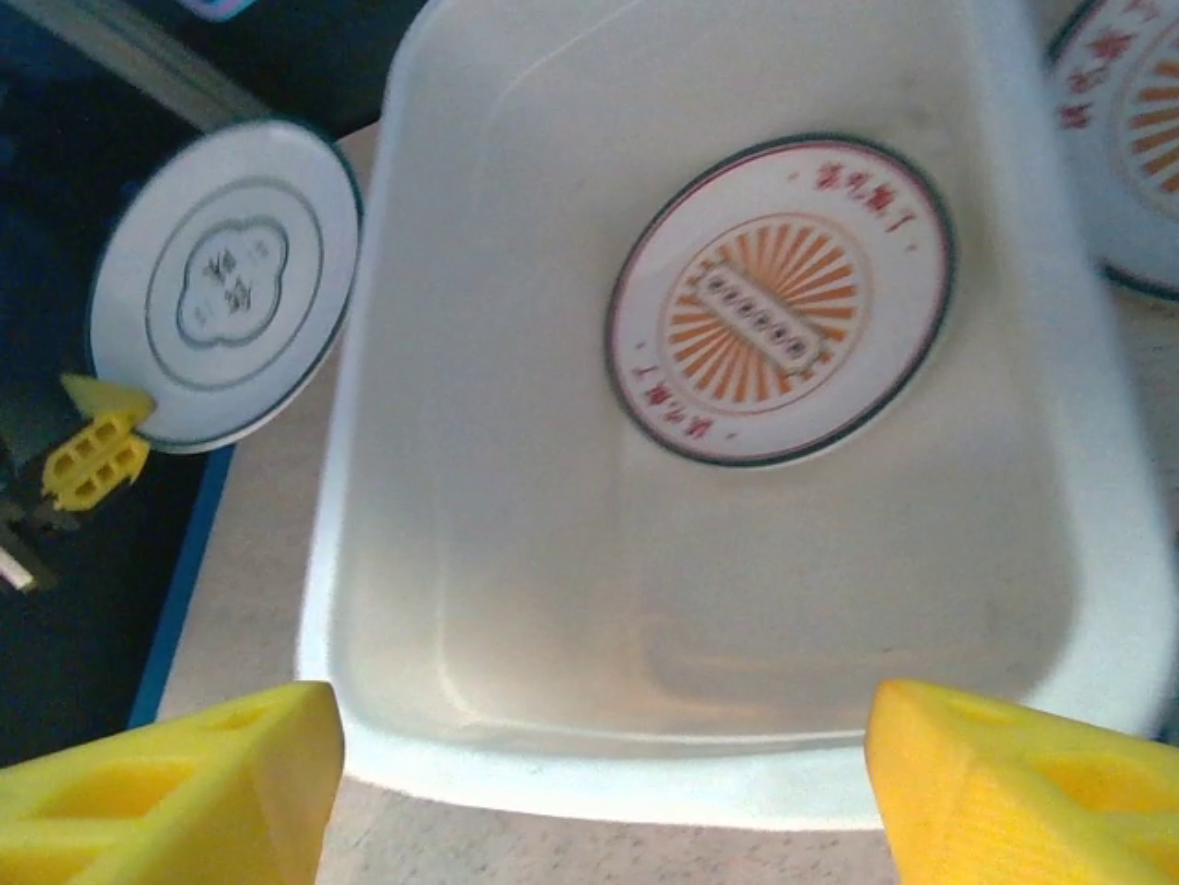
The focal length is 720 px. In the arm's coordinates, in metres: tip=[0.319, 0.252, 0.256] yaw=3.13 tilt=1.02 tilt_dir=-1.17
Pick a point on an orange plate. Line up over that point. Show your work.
Orange plate: pixel (782, 297)
Going straight down, the gripper lands at: (789, 739)
Offset right in the image ≈ -0.032 m
Offset up in the image ≈ 0.216 m
Image right, in the arm's axes = (cos(yaw), sin(yaw)) = (cos(3.13), sin(3.13)) = (-1.000, 0.012)
Image up, in the arm's axes = (-sin(yaw), cos(yaw)) = (-0.012, -1.000)
Move = offset right · image right + offset up · image up = -0.032 · (-1.000, 0.012) + 0.216 · (-0.012, -1.000) = (0.029, -0.216) m
Target = tip + move = (0.319, 0.252) + (0.029, -0.216) = (0.348, 0.036) m
Length of the move = √(0.029² + (-0.216)²) = 0.218 m
Already lined up (within 0.02 m)? 0.218 ≥ 0.02, so no
